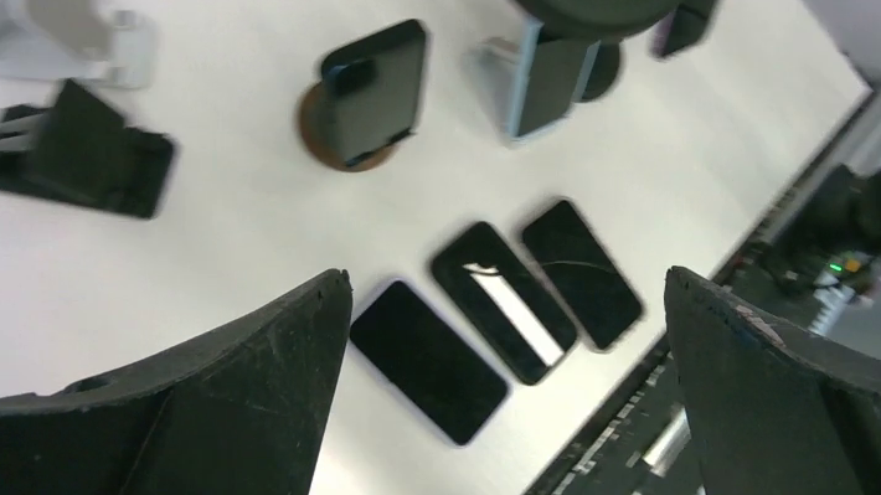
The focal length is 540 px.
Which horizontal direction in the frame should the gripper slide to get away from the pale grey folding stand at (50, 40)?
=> right
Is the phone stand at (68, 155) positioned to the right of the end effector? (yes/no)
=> No.
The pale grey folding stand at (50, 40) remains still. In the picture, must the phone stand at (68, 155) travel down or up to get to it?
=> up
